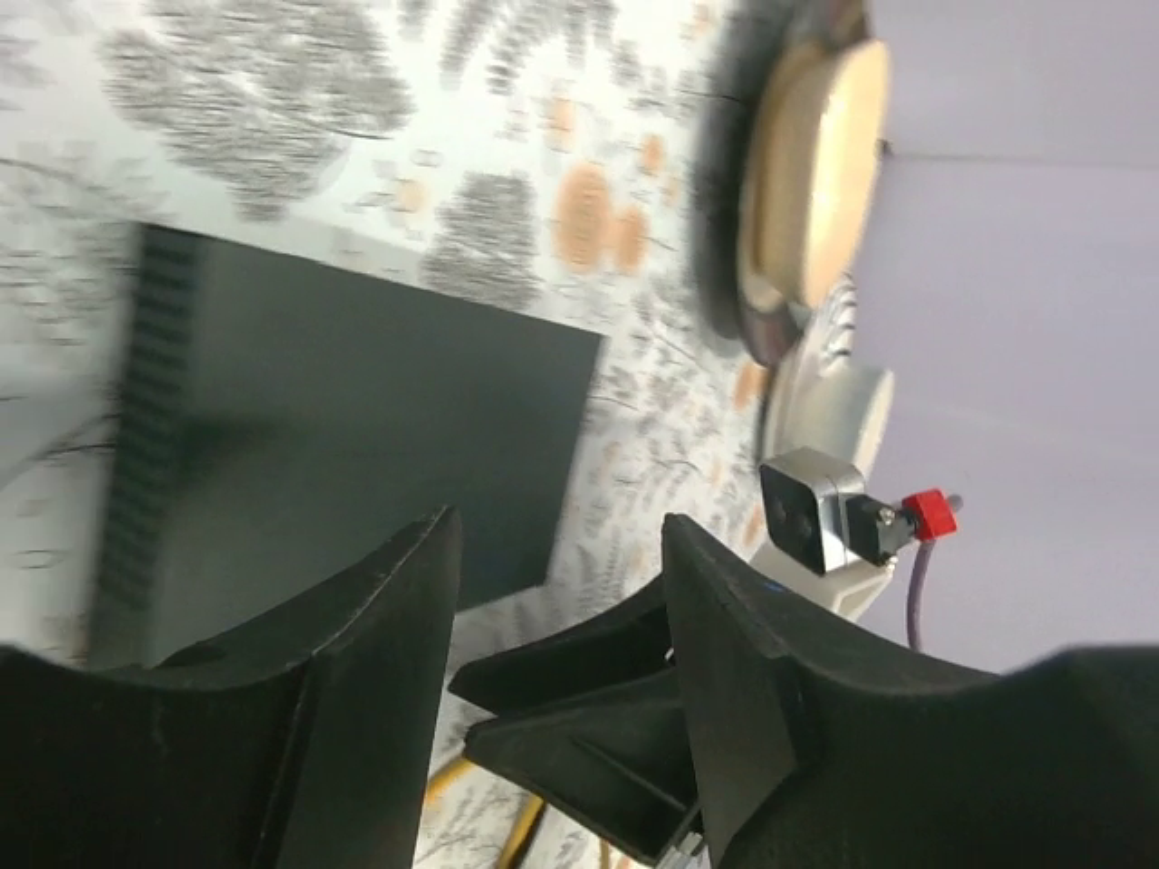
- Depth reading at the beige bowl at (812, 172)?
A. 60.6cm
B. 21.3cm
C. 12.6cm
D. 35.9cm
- D
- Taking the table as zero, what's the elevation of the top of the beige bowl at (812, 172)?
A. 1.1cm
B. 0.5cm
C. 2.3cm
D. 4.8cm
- D
